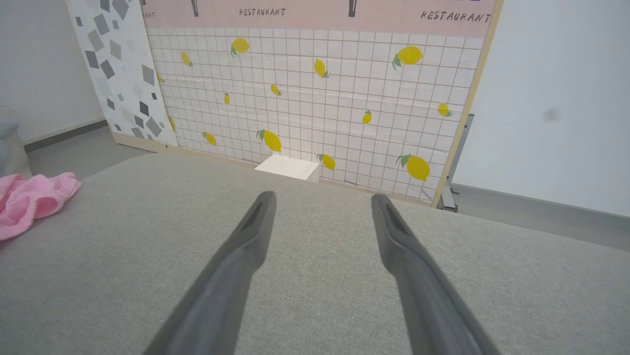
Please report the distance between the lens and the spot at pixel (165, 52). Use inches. 37
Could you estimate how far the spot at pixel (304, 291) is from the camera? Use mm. 241
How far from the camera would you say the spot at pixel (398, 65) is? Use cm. 68
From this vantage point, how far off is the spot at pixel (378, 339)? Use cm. 21
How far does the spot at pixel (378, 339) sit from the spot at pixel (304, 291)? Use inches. 3
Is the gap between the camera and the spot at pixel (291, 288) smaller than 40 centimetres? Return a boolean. True
